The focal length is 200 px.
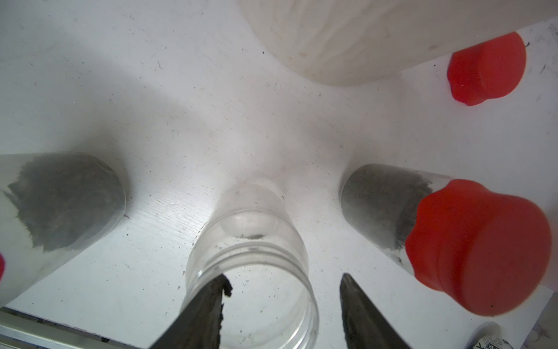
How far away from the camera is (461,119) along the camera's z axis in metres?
0.240

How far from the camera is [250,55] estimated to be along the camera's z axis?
0.182 m

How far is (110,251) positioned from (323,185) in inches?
8.61

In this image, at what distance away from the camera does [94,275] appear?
0.185m

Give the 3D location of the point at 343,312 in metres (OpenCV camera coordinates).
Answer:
(0.028, 0.059, 0.089)

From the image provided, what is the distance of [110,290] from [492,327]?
0.528 metres

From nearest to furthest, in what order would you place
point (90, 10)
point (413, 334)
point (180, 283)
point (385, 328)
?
point (385, 328) → point (90, 10) → point (180, 283) → point (413, 334)

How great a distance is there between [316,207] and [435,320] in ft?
0.825

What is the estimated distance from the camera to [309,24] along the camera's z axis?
0.390 feet

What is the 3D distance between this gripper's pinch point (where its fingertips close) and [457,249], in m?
0.089

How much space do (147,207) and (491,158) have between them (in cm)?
41.3

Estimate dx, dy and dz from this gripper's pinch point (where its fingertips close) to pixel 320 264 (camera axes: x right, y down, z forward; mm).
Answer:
(46, 50, 136)

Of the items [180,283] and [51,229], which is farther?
[180,283]

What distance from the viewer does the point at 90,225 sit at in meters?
0.133

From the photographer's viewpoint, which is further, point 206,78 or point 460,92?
point 460,92

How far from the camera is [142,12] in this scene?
0.533 ft

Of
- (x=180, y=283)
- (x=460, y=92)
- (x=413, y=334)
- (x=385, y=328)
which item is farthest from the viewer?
(x=413, y=334)

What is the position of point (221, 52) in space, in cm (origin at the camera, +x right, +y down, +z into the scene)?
(-5.4, -10.3, 17.7)

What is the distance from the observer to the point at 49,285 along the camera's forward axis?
17.9cm

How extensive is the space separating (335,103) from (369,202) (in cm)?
10.2

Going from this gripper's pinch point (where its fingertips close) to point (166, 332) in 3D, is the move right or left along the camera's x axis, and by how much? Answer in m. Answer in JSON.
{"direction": "left", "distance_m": 0.038}

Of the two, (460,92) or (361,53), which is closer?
(361,53)

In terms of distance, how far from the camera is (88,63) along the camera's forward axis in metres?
0.160

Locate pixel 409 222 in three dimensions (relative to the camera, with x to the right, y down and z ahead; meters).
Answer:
(0.081, 0.029, 0.123)

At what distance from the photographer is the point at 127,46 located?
0.536ft

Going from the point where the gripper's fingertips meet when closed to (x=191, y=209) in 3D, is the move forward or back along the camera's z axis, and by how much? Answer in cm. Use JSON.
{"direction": "forward", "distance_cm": 9.8}

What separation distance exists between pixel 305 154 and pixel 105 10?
0.204 m
